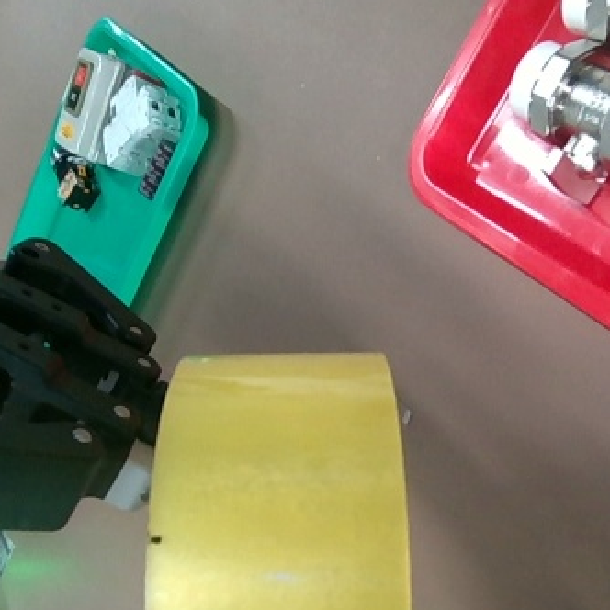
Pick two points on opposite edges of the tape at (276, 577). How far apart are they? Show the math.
Physical size ~ 4.7 cm
Edge pixels: (146, 586), (409, 580)
Apparent size = sqrt((409 - 146)**2 + (586 - 580)**2) = 263 px
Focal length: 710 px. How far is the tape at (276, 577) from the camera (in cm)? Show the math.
Distance = focal length * physical size / apparent size = 710 * 4.7 / 263 = 12.7 cm
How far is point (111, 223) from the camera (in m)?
0.726
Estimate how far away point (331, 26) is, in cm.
53.7
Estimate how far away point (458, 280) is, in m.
0.439
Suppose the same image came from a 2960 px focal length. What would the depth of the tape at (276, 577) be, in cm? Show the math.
Distance = focal length * physical size / apparent size = 2960 * 4.7 / 263 = 52.9 cm
